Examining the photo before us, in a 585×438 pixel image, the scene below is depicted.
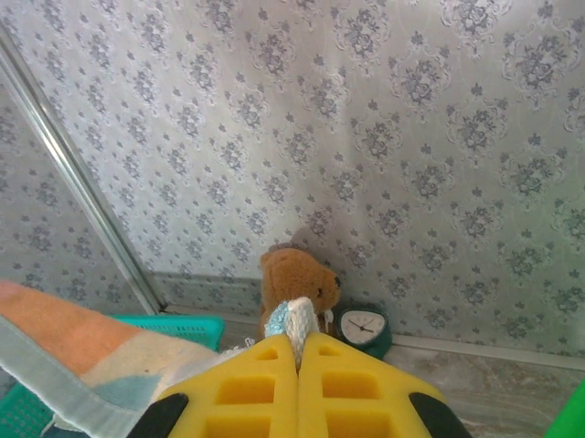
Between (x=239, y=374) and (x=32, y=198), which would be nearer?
(x=239, y=374)

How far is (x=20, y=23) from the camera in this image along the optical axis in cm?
57.9

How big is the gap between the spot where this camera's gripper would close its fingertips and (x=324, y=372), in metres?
0.023

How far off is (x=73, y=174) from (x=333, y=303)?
0.569m

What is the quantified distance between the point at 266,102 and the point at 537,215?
0.381 metres

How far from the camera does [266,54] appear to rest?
18.06 inches

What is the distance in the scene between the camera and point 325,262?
621mm

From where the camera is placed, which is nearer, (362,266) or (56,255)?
(362,266)

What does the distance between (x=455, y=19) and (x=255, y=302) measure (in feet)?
1.984

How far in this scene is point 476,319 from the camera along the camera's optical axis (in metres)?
0.567

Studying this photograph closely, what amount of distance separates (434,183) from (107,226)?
2.192 ft

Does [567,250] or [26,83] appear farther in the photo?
[26,83]

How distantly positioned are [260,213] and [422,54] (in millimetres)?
343

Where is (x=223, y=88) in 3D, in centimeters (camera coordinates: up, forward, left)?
(18.8, 50.8, 10.0)

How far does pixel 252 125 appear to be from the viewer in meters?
0.524

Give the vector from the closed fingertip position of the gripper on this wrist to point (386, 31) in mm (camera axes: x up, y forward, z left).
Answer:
(245, 301, -102)

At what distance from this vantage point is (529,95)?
37.7 cm

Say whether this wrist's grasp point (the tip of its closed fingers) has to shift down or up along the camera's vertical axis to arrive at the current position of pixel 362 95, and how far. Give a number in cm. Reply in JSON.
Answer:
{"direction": "up", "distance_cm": 19.0}

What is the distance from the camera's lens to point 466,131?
0.420m

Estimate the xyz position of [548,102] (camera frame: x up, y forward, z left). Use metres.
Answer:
(0.124, 0.374, -0.270)

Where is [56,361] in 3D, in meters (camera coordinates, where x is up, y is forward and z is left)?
(-0.066, 0.163, 0.109)

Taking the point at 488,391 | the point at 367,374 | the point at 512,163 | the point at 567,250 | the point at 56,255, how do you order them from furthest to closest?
1. the point at 56,255
2. the point at 488,391
3. the point at 567,250
4. the point at 512,163
5. the point at 367,374

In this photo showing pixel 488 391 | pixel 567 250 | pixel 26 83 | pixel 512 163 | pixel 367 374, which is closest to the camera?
pixel 367 374

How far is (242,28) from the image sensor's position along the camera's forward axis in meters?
0.452

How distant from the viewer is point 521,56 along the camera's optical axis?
1.184 ft

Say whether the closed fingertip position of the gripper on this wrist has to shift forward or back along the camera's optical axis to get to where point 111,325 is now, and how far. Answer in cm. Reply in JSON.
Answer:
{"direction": "forward", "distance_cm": 9.4}

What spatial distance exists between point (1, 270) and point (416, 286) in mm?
706
